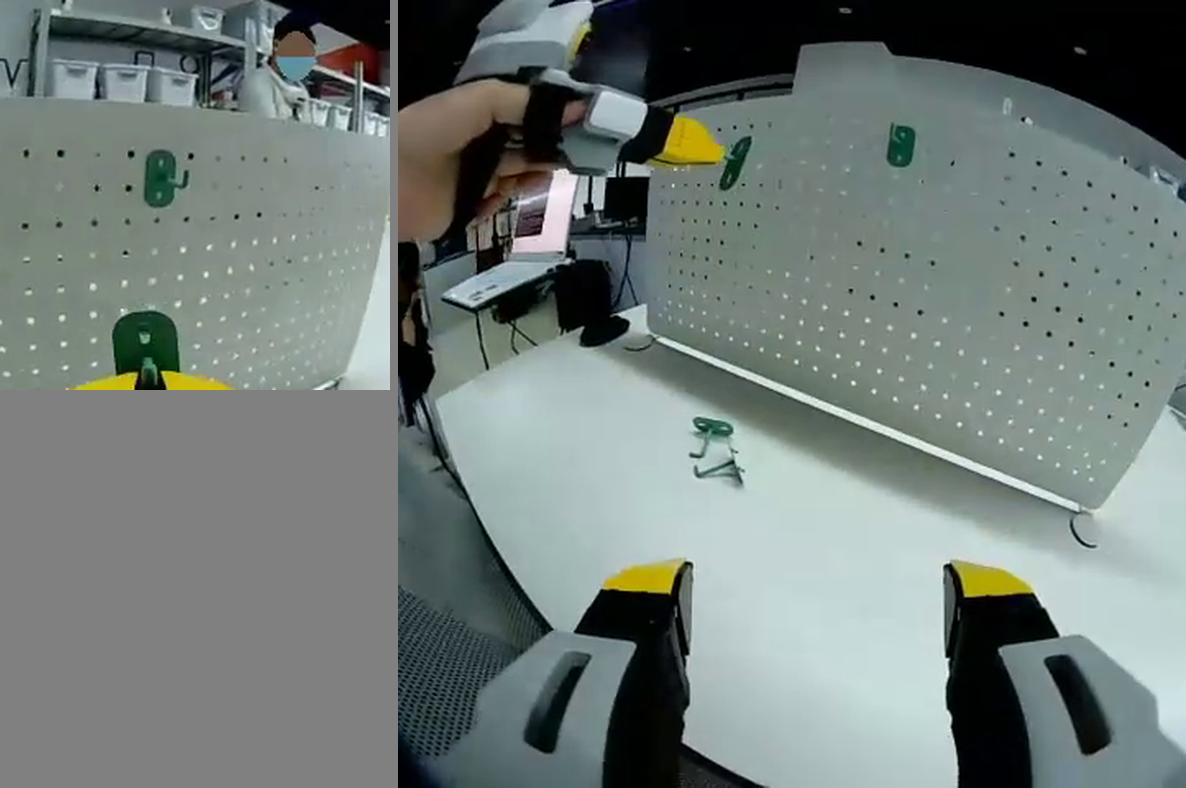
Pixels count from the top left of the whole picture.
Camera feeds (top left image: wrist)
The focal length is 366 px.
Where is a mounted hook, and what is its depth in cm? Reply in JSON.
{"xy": [161, 180], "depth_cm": 28.1}
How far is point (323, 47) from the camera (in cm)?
357.2
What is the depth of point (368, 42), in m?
3.732
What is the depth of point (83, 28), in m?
2.315
